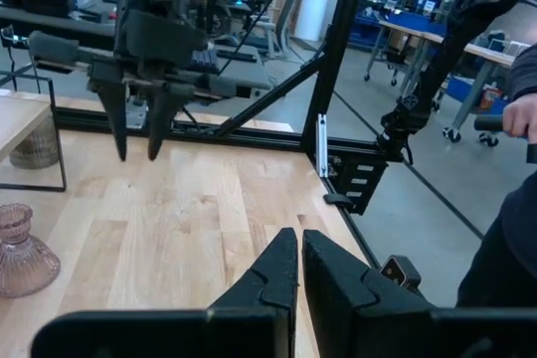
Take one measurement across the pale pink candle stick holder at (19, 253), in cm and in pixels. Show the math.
Real size ≈ 10.5 cm
Edges: (21, 203), (25, 296)
Size in the image = √((25 - 21)² + (296 - 203)²) = 93 px
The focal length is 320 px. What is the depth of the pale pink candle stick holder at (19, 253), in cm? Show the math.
Depth = focal length · real size / size in the image = 320 · 10.5 / 93 = 36.1 cm
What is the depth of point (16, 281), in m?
0.349
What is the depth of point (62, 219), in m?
0.460
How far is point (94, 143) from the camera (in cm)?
64.7
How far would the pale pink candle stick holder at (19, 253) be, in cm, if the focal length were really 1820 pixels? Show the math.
Depth = focal length · real size / size in the image = 1820 · 10.5 / 93 = 205.5 cm
